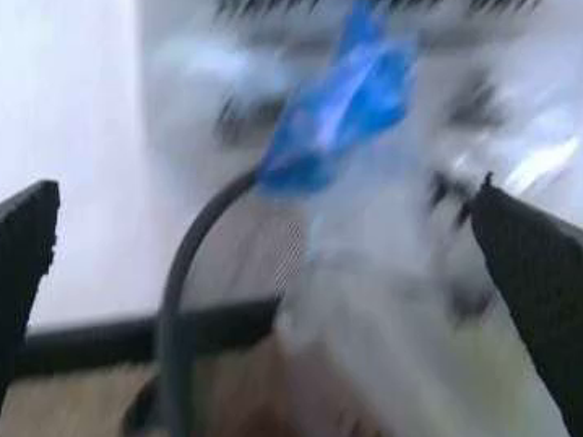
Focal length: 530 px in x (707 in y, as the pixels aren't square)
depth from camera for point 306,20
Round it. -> Somewhere near 14 in.
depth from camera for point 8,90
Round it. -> Somewhere near 13 in.
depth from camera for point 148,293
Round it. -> Somewhere near 18 in.
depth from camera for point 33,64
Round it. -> Somewhere near 13 in.
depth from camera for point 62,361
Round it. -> Somewhere near 18 in.
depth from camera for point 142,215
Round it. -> Somewhere near 16 in.
